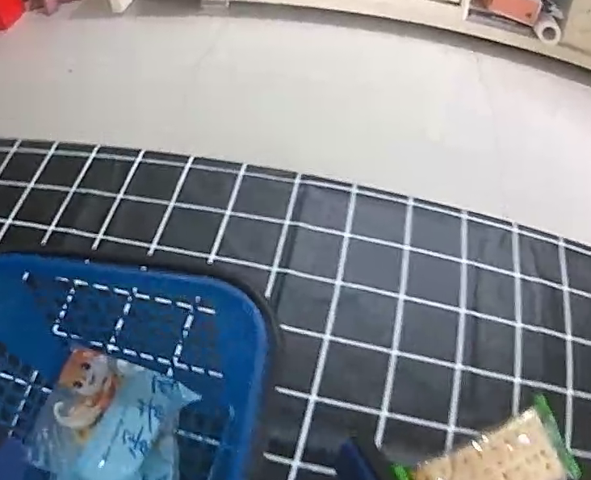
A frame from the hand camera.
Input: Along the viewing direction, how far away is the pale tile floor at (256,93) in inches?
Output: 48.1
Input: Where in the image can you see a black grid mat?
Output: (459,277)
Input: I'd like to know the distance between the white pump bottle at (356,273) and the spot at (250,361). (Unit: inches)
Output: No white pump bottle in view.
